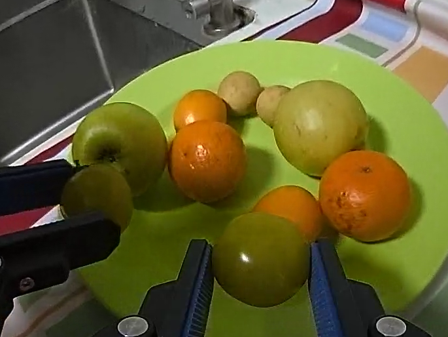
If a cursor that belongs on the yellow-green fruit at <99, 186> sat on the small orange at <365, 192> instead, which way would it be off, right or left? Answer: right
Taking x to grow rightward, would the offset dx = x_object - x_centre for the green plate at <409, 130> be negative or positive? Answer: positive
